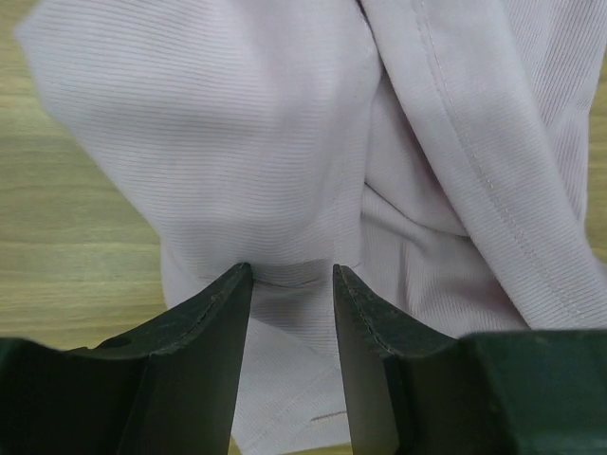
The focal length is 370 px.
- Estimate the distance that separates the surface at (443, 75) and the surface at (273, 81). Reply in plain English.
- roughly 63 millimeters
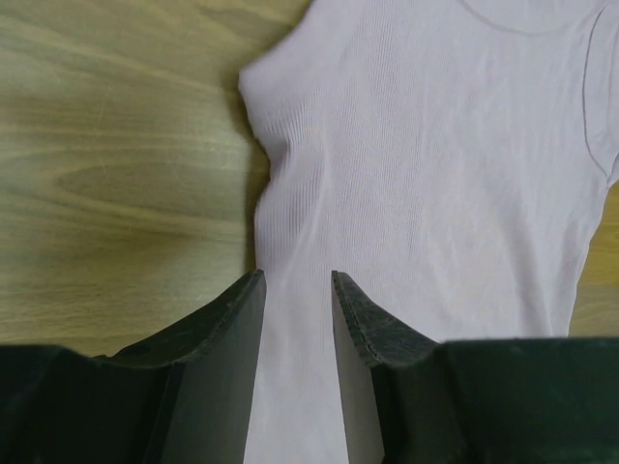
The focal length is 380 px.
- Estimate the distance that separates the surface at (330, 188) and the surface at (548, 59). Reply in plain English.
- roughly 205 millimeters
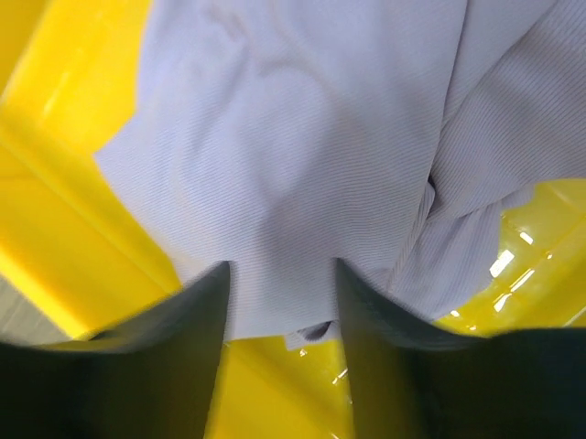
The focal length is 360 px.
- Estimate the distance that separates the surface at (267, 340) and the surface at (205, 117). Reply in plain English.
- roughly 132 millimeters
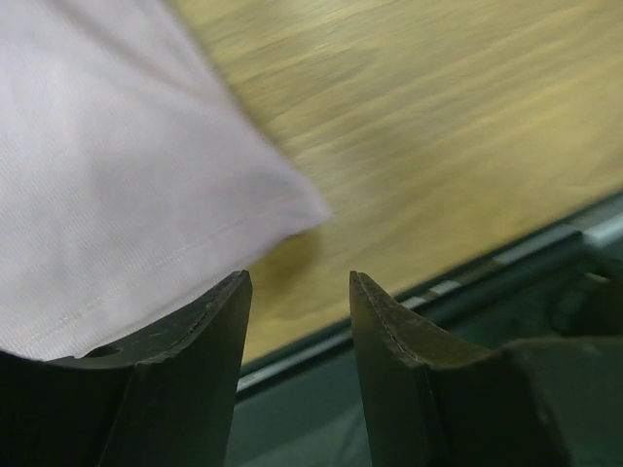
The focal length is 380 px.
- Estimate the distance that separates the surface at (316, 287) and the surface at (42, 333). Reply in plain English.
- roughly 123 millimeters
